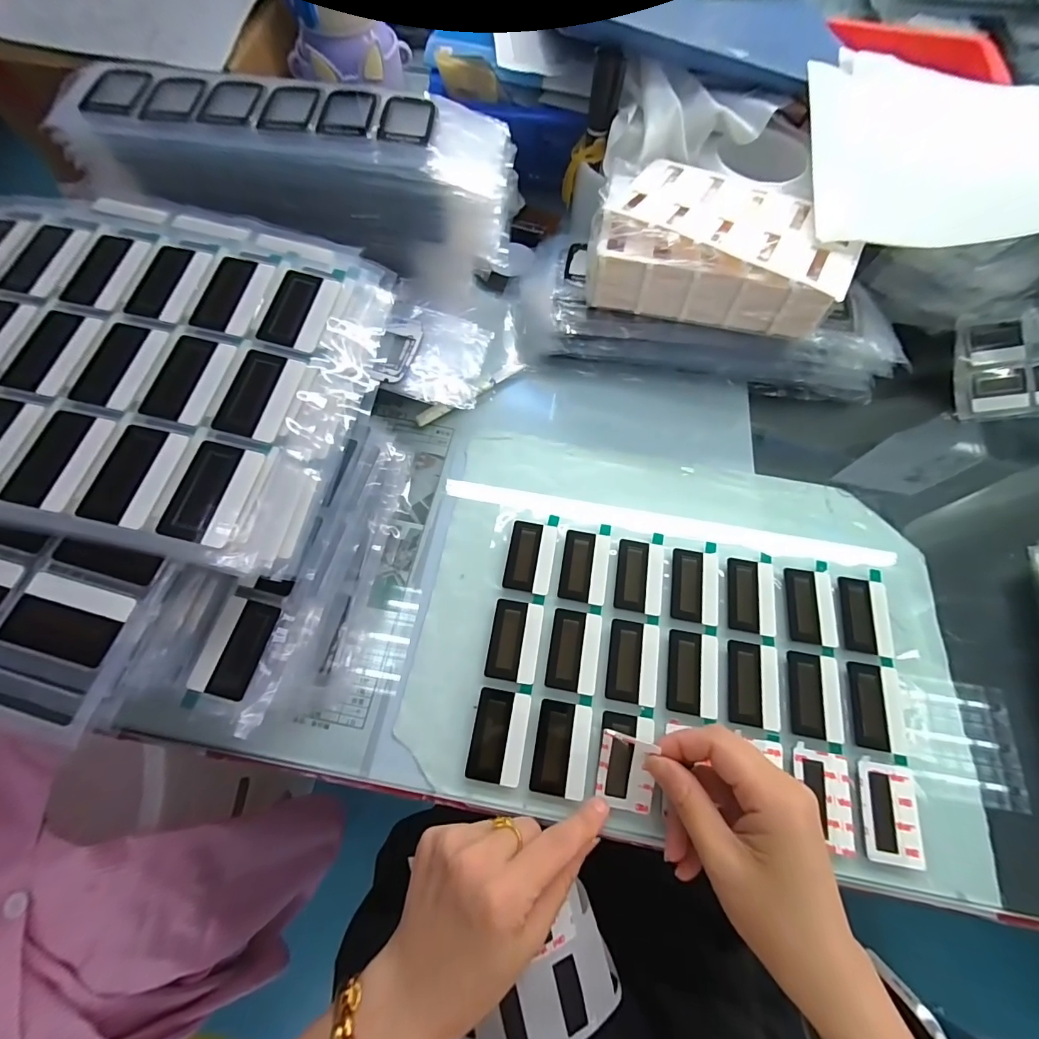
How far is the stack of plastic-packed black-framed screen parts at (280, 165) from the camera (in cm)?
35.9
